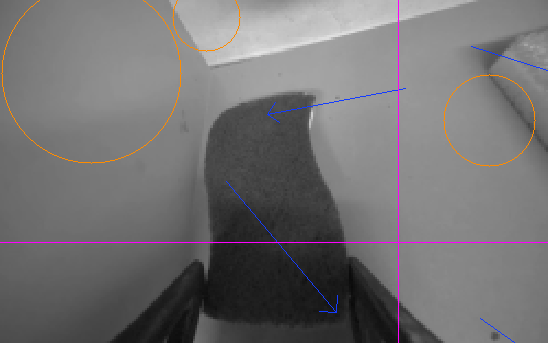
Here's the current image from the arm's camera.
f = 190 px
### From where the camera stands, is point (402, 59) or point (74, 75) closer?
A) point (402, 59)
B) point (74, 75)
B)

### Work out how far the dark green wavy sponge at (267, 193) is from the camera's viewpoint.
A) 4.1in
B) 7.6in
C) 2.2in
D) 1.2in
A)

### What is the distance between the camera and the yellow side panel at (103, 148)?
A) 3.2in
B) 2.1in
A)

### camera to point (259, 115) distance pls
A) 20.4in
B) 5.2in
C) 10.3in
B)

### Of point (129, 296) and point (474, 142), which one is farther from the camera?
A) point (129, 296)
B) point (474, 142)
B)

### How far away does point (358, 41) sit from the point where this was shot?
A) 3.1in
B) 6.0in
B)

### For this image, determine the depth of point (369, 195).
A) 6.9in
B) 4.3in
B)

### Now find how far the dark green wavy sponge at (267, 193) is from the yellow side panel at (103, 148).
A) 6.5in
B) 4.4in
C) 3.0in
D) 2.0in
C)

